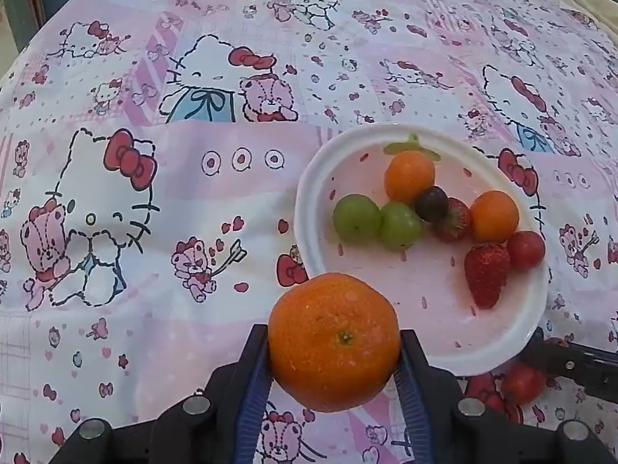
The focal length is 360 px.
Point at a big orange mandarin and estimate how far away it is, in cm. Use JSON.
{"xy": [335, 342], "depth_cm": 9.8}
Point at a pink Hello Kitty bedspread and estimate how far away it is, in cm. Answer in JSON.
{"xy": [103, 244], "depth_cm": 19.7}
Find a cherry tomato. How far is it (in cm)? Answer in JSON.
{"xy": [526, 247], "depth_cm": 23.8}
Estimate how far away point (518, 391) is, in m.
0.20
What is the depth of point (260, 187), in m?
0.24
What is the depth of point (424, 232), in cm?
26.5
